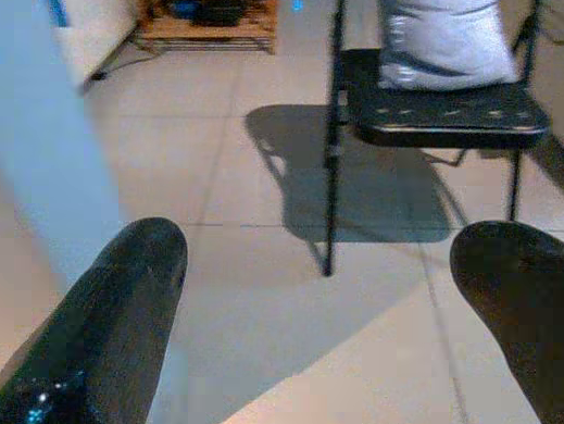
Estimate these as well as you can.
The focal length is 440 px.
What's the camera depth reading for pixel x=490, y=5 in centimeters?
80.5 cm
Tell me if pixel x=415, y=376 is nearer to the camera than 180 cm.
yes
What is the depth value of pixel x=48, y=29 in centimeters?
37.6 cm
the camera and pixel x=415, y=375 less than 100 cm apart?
yes
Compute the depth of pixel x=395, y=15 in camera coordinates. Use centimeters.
80.8 cm
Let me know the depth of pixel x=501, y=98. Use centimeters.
80.8 cm
